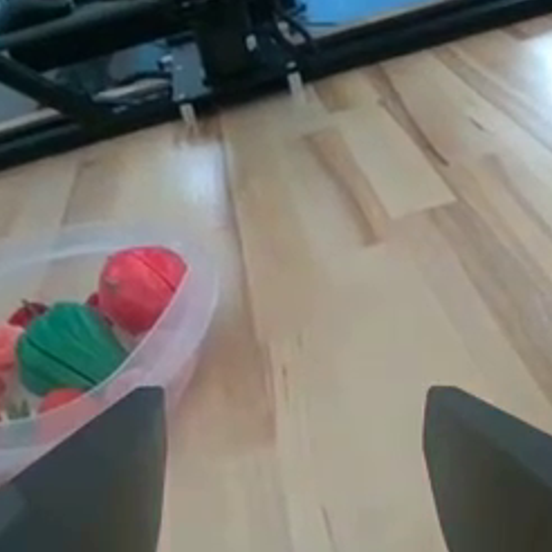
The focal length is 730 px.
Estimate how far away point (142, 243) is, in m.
0.393
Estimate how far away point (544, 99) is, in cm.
52.7
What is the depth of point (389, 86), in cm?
63.4
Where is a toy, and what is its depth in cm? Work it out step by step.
Pixel: (140, 279)
Endpoints: (112, 320), (161, 247)
Apparent size = √((161 - 112)² + (320 - 247)²) = 88 px
Physical size ≈ 4.5 cm
Depth = focal length × physical size / apparent size = 730 × 4.5 / 88 = 37.3 cm
